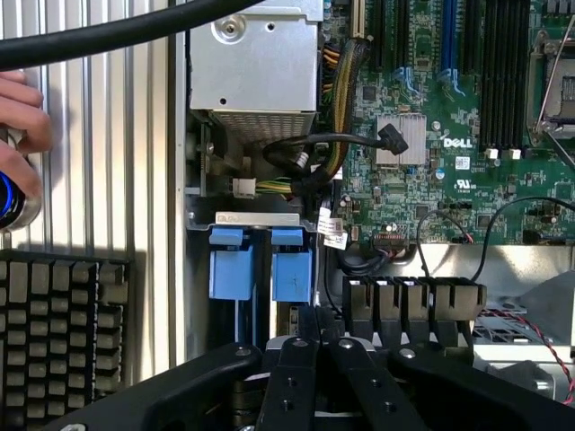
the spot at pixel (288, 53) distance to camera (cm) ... 17.1
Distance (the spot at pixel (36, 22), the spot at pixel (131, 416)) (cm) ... 39.8
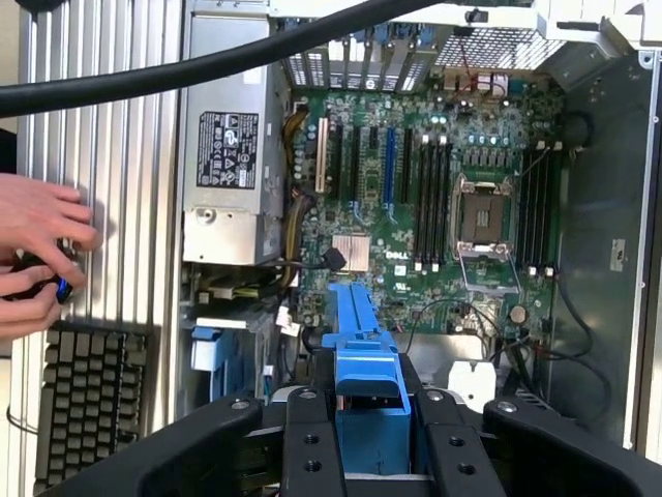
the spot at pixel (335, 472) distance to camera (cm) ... 7.4
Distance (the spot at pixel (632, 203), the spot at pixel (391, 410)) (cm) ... 36.2
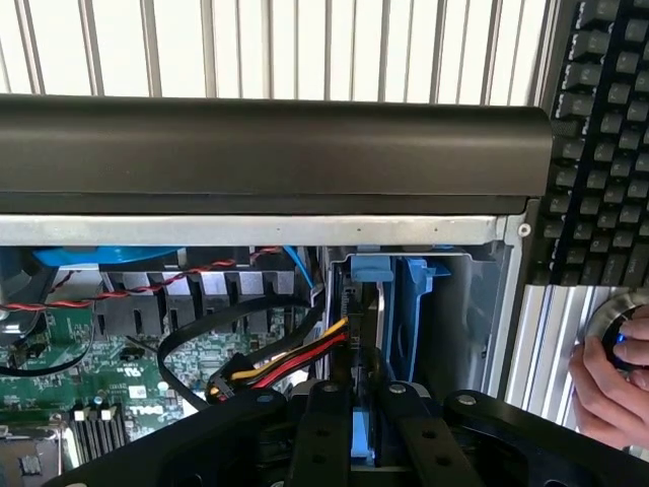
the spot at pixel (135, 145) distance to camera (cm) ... 12.8
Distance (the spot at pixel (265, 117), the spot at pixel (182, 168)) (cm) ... 3.2
